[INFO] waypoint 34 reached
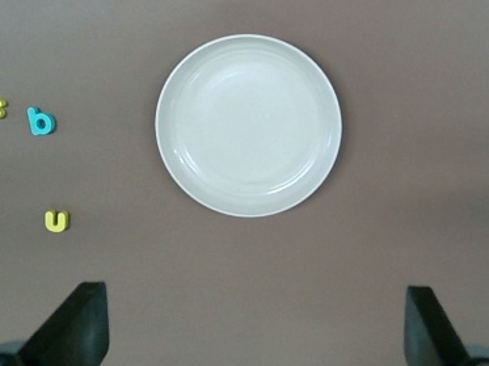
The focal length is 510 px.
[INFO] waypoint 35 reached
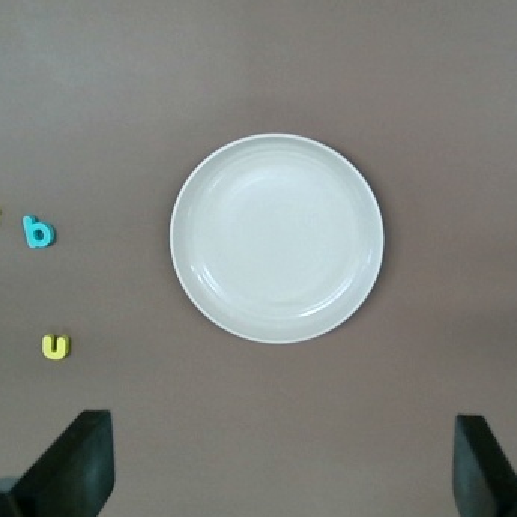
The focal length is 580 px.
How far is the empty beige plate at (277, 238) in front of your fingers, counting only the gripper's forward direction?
15.6 inches
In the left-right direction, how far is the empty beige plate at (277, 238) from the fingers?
left by 1.3 inches
